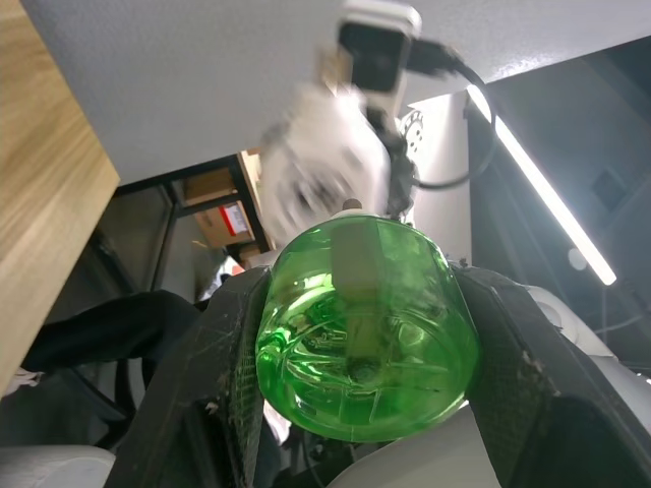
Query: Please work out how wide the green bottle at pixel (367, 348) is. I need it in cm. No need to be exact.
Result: About 4 cm.
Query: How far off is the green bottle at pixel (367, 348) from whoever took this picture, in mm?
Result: About 77 mm.
